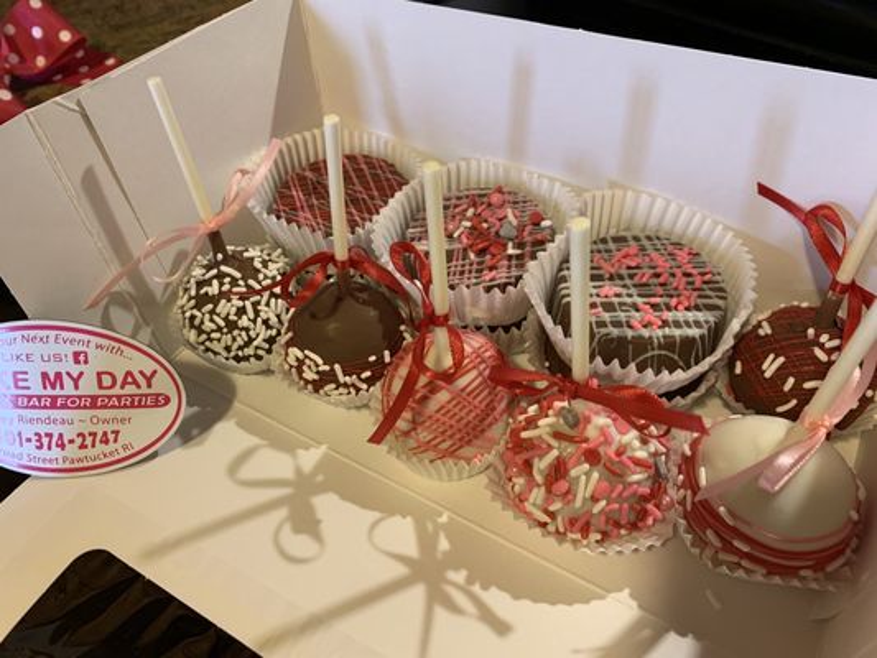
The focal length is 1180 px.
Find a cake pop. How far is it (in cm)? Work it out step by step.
Position in the image: (588, 441)
Endpoints: (568, 227), (604, 546)
Apparent span = sqrt((604 - 568)^2 + (546 - 227)^2) = 321 px
Real span: about 8.7 cm
Depth = focal length * real span / apparent span = 1180 * 8.7 / 321 = 32.0 cm
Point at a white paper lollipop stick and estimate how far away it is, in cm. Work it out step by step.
Position in the image: (436, 262)
Endpoints: (431, 162), (441, 369)
Apparent span = sqrt((441 - 431)^2 + (369 - 162)^2) = 207 px
Real span: about 5.3 cm
Depth = focal length * real span / apparent span = 1180 * 5.3 / 207 = 30.2 cm
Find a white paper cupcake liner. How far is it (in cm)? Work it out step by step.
Position in the image: (660, 224)
Endpoints: (528, 267), (754, 282)
Apparent span = sqrt((754 - 528)^2 + (282 - 267)^2) = 226 px
Real span: about 7.2 cm
Depth = focal length * real span / apparent span = 1180 * 7.2 / 226 = 37.6 cm
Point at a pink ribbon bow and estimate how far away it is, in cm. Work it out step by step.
Position in the image: (199, 227)
Endpoints: (86, 308), (280, 143)
Apparent span = sqrt((280 - 86)^2 + (308 - 143)^2) = 255 px
Real span: about 8.1 cm
Depth = focal length * real span / apparent span = 1180 * 8.1 / 255 = 37.5 cm
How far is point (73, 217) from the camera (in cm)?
36.0
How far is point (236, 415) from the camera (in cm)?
38.8
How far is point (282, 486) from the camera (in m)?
0.37
